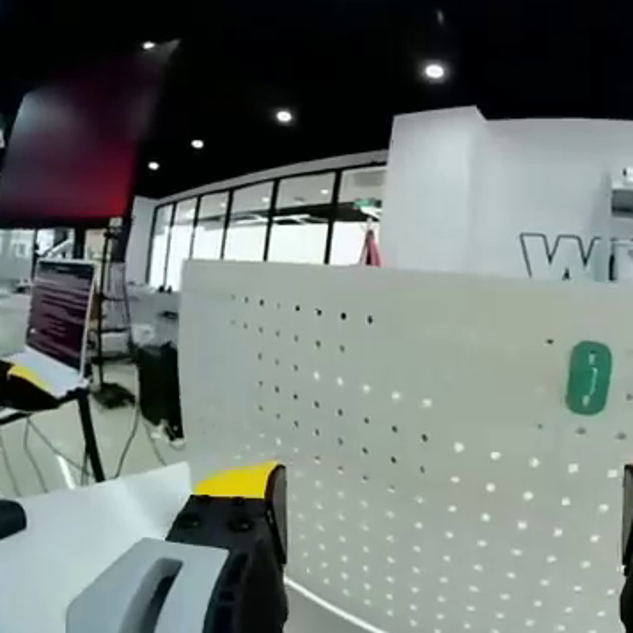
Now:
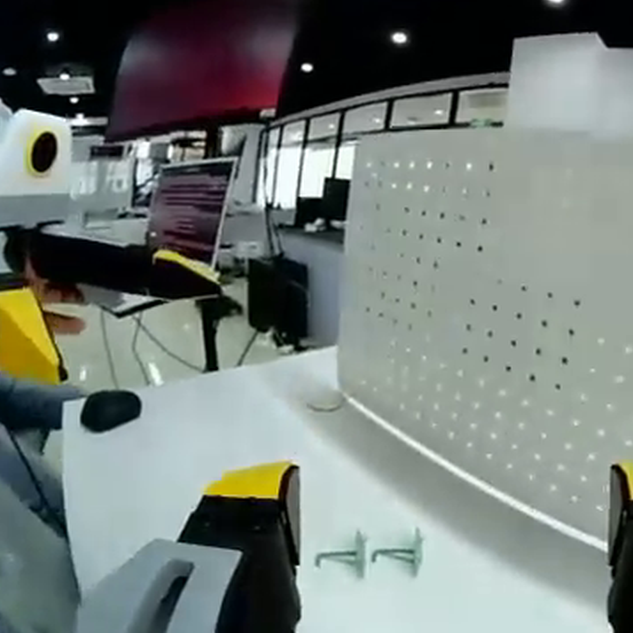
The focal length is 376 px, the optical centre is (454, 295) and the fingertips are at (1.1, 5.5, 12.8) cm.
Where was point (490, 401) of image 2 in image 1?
[355, 536]
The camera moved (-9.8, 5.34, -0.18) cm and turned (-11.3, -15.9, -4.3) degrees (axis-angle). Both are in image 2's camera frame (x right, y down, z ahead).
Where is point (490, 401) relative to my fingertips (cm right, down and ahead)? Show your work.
In image 1: (355, 536)
Lens distortion: too large to triangulate
Depth ≈ 36.3 cm
Right of the camera ≈ 3.6 cm
Down from the camera ≈ 10.6 cm
Offset = (right, down, depth) − fingertips = (3.6, 10.6, 36.3) − (1.1, 5.5, 12.8) = (2.5, 5.1, 23.5) cm
Would the fingertips close on that exact spot? no
